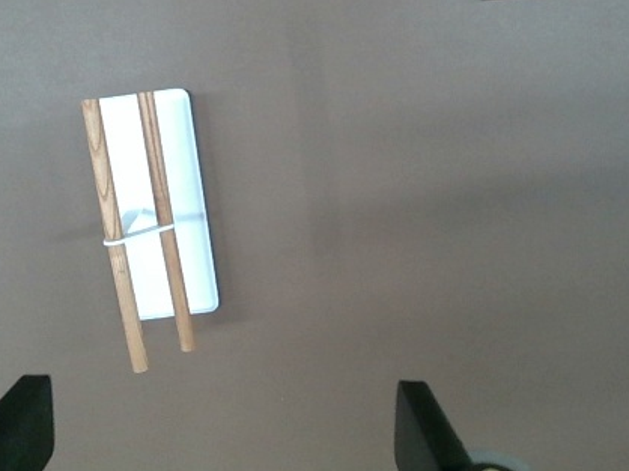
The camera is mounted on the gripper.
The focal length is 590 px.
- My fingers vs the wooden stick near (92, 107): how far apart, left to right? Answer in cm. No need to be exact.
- left: 13 cm
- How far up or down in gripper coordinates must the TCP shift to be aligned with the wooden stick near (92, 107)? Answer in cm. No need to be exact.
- up: 10 cm
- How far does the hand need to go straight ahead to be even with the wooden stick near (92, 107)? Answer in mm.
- 318 mm
